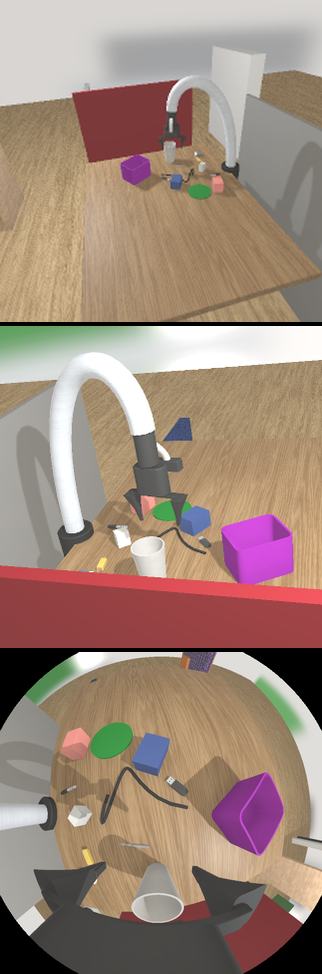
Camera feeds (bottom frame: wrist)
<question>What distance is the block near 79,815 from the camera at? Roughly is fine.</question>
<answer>About 16 cm</answer>
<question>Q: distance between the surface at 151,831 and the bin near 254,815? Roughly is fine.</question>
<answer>About 25 cm</answer>
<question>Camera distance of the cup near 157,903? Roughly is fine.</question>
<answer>About 15 cm</answer>
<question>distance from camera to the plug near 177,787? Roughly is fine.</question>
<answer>About 20 cm</answer>
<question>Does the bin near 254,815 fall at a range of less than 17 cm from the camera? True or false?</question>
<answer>False</answer>
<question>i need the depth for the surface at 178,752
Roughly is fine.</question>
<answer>About 20 cm</answer>
